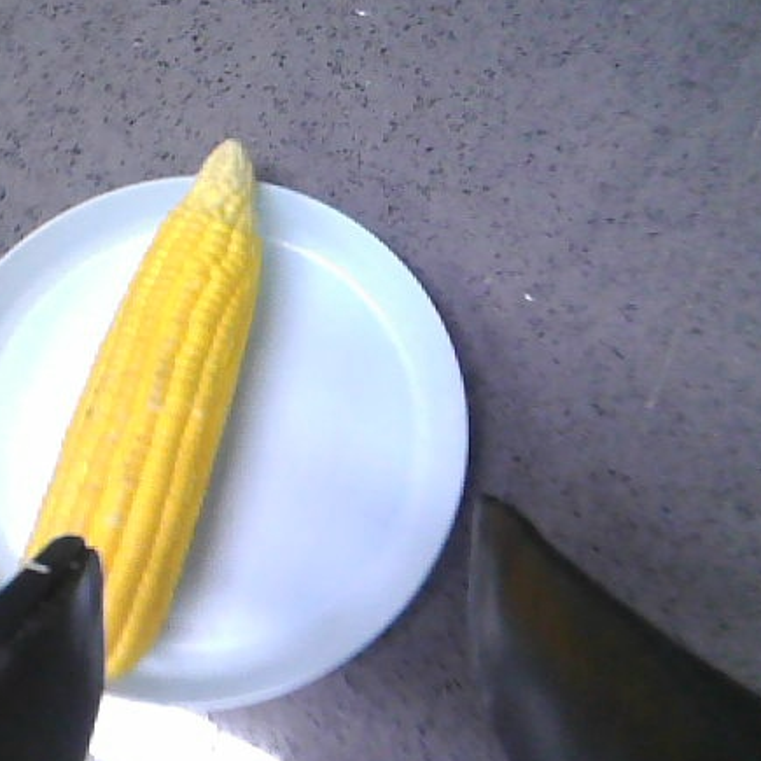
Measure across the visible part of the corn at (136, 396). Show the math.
True size ≈ 4.4 cm
Endpoints: (87, 380), (222, 425)
Size in the image = √((222 - 87)² + (425 - 380)²) = 142 px
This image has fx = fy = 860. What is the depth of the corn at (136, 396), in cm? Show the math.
Depth = focal length · true size / size in the image = 860 · 4.4 / 142 = 26.6 cm
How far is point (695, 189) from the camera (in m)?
0.324
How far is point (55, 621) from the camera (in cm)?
9.4
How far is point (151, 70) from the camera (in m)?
0.345
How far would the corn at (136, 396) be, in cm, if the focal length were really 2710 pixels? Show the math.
Depth = focal length · true size / size in the image = 2710 · 4.4 / 142 = 84.0 cm
